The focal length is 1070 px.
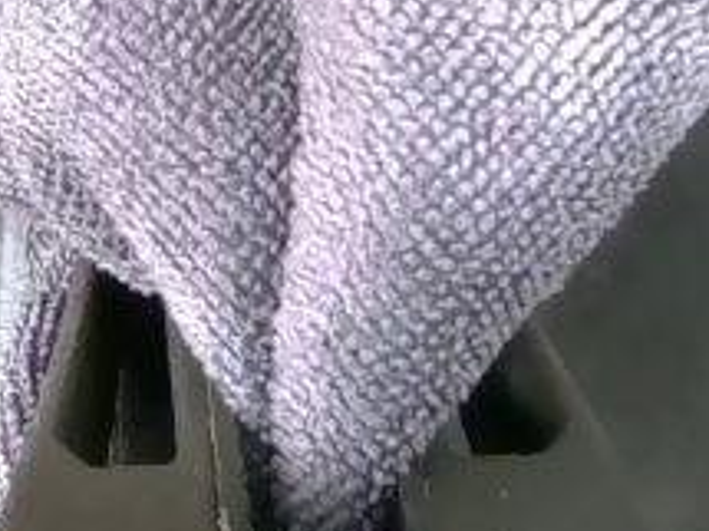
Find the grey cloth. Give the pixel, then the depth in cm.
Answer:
(361,8), 7.5 cm

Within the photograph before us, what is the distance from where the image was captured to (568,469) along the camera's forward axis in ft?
0.280

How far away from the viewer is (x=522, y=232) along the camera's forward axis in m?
0.081

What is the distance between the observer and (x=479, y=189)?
0.257 feet

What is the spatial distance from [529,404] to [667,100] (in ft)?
0.089

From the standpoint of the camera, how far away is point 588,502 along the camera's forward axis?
0.083 metres

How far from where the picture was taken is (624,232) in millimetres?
195

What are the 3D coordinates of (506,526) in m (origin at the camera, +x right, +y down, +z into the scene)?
(0.010, 0.018, 0.081)

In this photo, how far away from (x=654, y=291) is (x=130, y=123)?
13.4 cm

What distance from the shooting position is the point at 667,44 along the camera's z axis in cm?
7.8

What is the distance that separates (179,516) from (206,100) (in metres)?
0.031

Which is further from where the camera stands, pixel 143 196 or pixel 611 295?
pixel 611 295

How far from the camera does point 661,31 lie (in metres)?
0.077

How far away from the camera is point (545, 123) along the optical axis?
0.253 ft

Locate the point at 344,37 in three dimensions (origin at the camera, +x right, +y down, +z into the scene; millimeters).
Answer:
(-1, -16, 76)

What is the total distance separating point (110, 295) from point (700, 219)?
0.128 m

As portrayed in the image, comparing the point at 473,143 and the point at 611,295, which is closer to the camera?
the point at 473,143

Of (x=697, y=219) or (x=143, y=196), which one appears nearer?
(x=143, y=196)
